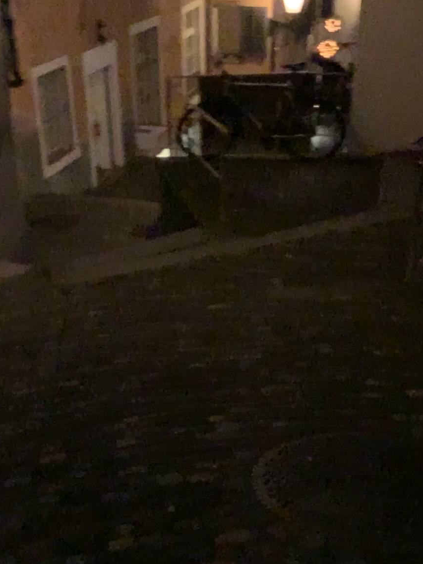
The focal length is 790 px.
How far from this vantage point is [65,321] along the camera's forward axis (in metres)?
4.54

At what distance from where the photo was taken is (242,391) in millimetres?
3422

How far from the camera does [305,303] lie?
468 centimetres

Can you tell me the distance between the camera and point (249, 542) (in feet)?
7.45

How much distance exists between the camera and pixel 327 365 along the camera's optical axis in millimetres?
3666

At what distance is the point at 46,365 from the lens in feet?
12.6

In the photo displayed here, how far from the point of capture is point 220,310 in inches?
183

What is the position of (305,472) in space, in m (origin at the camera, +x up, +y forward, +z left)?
(-0.65, 2.69, -0.32)

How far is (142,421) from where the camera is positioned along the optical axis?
3.17 m

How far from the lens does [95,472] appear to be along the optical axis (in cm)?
274
